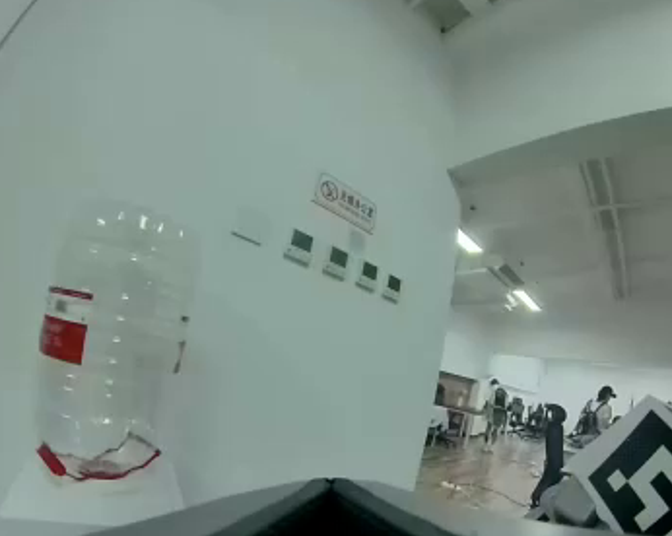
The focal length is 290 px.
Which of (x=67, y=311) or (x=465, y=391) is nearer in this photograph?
(x=67, y=311)

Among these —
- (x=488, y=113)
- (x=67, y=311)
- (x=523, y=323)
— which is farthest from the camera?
(x=523, y=323)

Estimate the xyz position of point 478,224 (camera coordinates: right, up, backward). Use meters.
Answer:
(2.016, 0.679, -4.051)

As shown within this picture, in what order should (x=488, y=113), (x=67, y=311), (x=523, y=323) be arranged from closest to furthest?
(x=67, y=311), (x=488, y=113), (x=523, y=323)

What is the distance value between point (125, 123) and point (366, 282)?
0.822m

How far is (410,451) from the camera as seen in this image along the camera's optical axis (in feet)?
3.232

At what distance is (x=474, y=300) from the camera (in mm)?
4657

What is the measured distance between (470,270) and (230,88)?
13.448ft

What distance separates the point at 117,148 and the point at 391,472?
1.316 m

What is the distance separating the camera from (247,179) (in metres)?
0.795

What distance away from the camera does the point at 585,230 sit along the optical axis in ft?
11.042

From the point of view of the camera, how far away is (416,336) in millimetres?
1101

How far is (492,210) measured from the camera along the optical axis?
3.806 metres

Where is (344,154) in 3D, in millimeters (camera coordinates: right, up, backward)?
(31, 398, -1034)

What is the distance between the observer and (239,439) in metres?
0.634

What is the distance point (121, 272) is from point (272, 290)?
17.33 inches

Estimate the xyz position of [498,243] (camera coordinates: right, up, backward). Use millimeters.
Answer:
(2501, 456, -4333)

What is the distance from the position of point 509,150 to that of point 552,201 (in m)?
2.763

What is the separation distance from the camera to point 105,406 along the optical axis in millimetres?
330

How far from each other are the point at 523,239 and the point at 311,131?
4187 mm

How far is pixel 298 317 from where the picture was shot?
80.8 centimetres

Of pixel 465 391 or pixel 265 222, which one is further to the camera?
pixel 465 391
